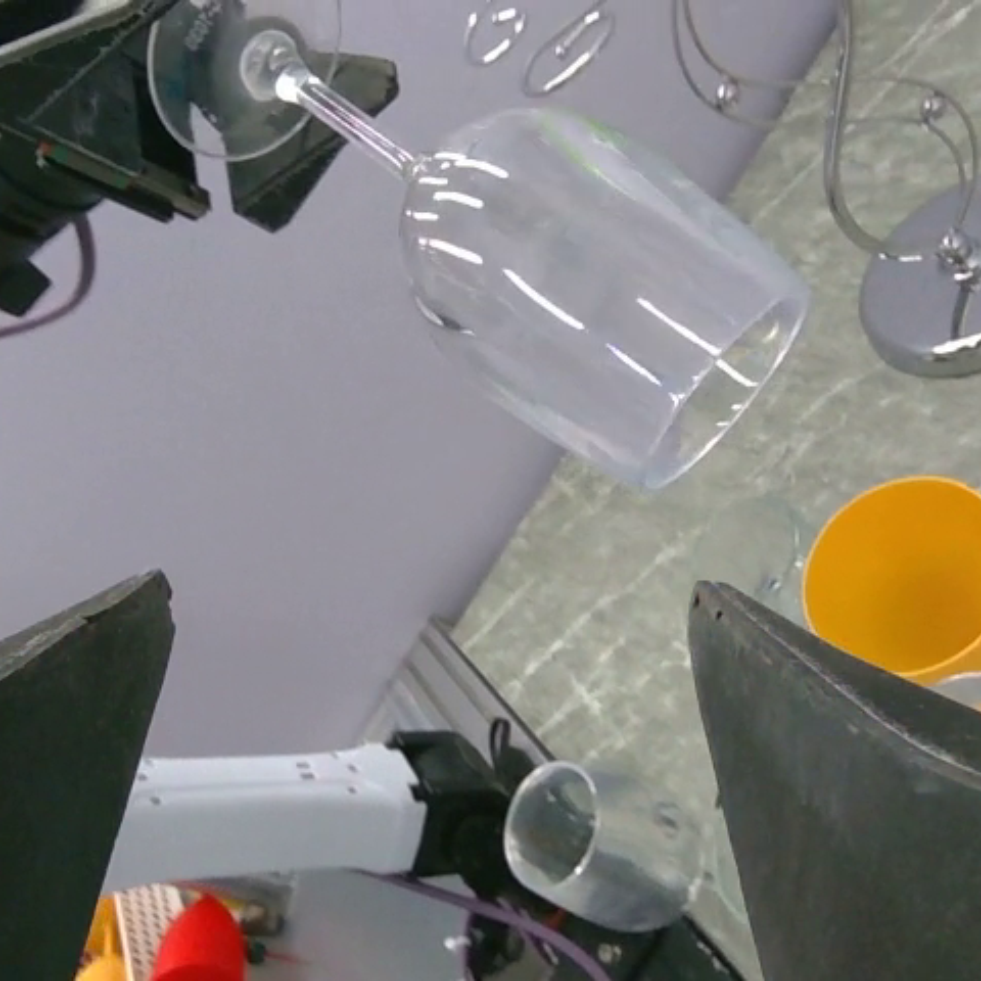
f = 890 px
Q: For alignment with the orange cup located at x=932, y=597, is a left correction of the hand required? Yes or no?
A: No
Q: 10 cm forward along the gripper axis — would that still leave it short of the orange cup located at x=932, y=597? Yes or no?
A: Yes
